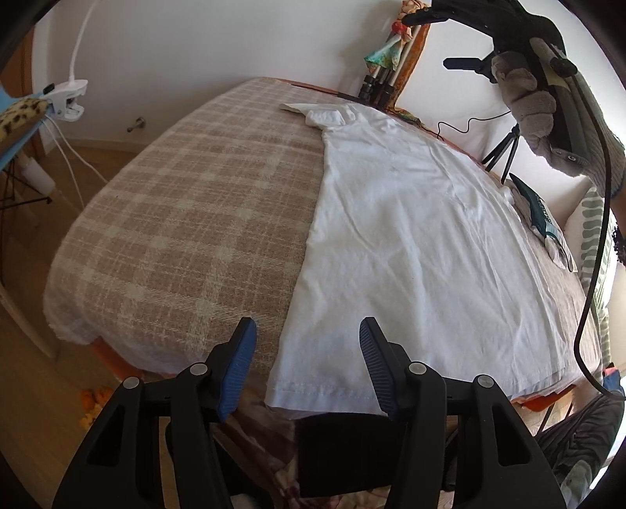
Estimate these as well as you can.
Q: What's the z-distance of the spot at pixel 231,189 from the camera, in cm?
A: Approx. 19.2 centimeters.
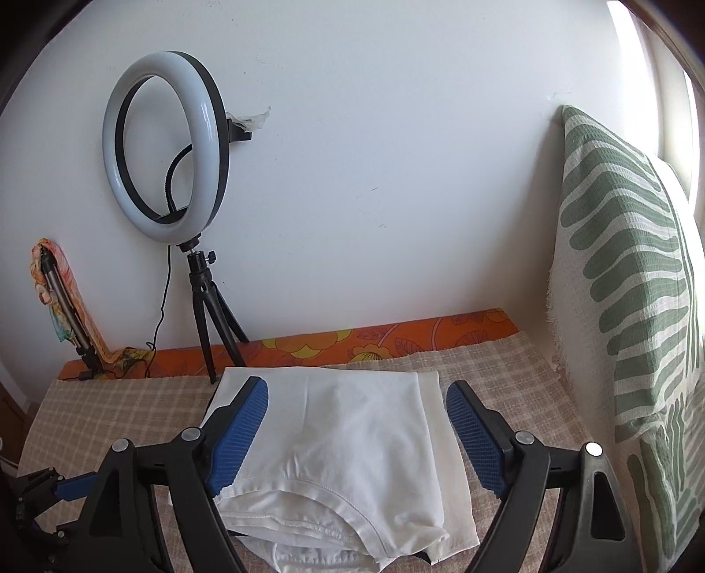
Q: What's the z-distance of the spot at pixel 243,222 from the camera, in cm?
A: Approx. 34.6 centimeters.
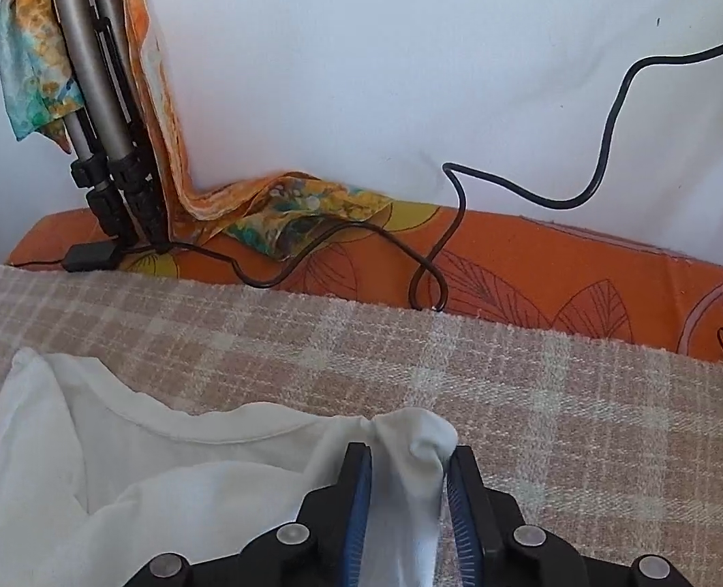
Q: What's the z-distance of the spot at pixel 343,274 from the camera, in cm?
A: Approx. 20.9 centimeters.
